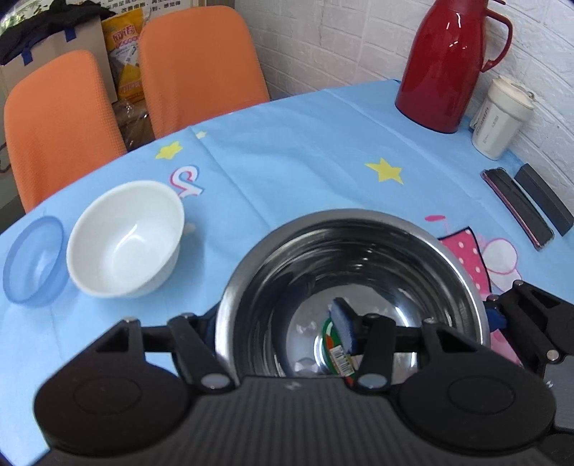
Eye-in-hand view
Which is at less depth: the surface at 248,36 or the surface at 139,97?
the surface at 248,36

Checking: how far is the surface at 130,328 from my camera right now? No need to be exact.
8 cm

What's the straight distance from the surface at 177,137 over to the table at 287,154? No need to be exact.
16 cm

